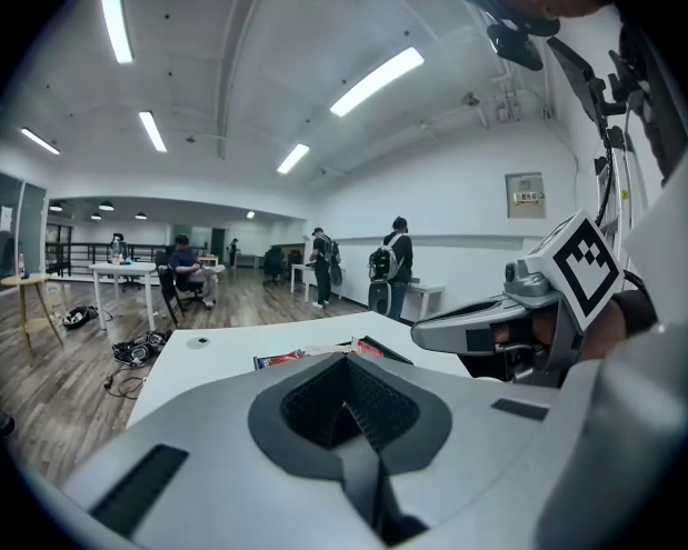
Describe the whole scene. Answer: A wide fisheye view shows a large white room with a wood-look floor and long ceiling lights. A grey gripper is in the foreground over a white table with some packets on it, and another grey device bearing a black-and-white square marker is on the right. Several people are further back, some standing and one sitting, with more tables and chairs around them.
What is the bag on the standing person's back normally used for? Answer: A backpack is used for carrying belongings on one's back.
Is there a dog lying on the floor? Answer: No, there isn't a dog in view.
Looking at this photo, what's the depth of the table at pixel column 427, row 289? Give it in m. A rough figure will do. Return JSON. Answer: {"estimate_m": 1.9}
